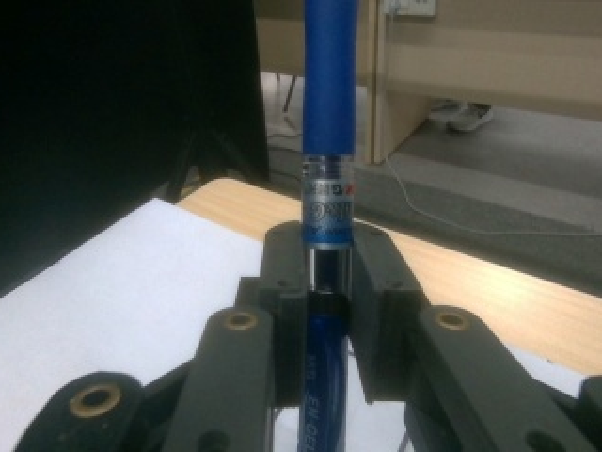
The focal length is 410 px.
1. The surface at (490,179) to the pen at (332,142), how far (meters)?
My estimate is 1.718 meters.
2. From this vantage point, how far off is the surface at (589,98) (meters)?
Maybe 1.223 meters.
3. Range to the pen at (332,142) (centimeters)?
Around 9.0 centimeters.
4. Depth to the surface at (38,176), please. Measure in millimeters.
About 831 millimeters from the camera.
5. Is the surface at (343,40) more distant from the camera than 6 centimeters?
yes
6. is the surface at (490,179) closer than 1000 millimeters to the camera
no
